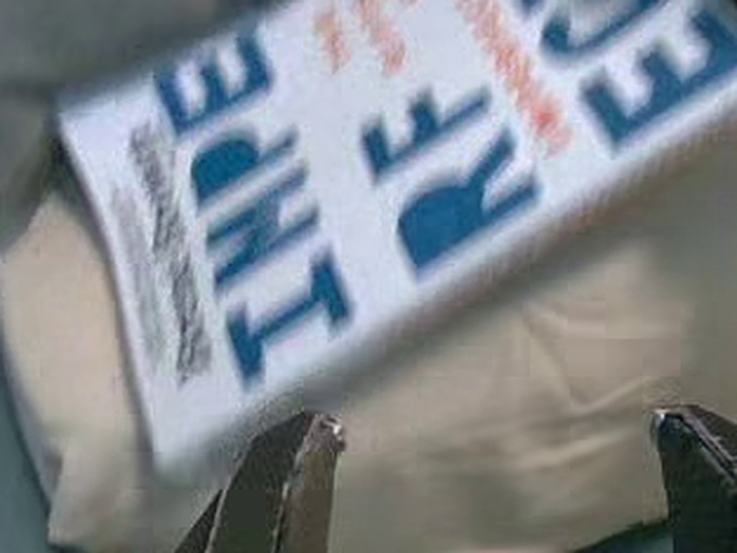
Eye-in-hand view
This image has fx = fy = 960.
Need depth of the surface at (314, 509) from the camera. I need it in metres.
0.094 m

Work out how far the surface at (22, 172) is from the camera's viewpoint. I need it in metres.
0.325 m

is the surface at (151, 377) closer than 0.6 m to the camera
yes

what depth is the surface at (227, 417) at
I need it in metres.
0.288 m

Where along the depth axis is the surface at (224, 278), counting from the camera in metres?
0.288 m

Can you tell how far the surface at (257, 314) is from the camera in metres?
0.283 m

